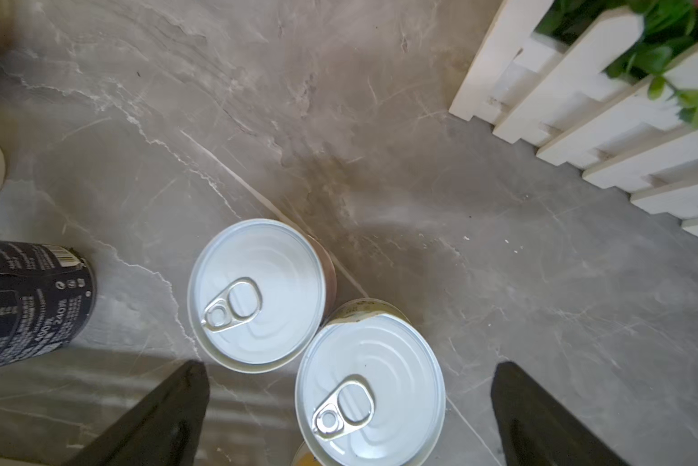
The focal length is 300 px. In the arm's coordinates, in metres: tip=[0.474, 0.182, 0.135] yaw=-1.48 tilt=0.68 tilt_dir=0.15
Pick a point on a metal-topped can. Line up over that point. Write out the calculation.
Metal-topped can: at (370, 379)
Where the gripper would land: (352, 336)
Offset right in the picture: about 0.009 m
Offset up in the picture: about -0.020 m
Picture right, in the arm's axes = (cos(yaw), sin(yaw)) = (cos(-1.48), sin(-1.48)) = (0.091, -0.996)
Picture up, in the arm's axes = (-sin(yaw), cos(yaw)) = (0.996, 0.091)
Move = offset right * picture right + offset up * picture up = 0.009 * (0.091, -0.996) + (-0.020) * (0.996, 0.091) = (-0.019, -0.011) m
Target = tip + move = (0.474, 0.182) + (-0.019, -0.011) = (0.455, 0.171) m
Length of the move = sqrt((-0.019)^2 + (-0.011)^2) = 0.022 m
Already lined up (within 0.02 m)? 0.022 >= 0.02, so no
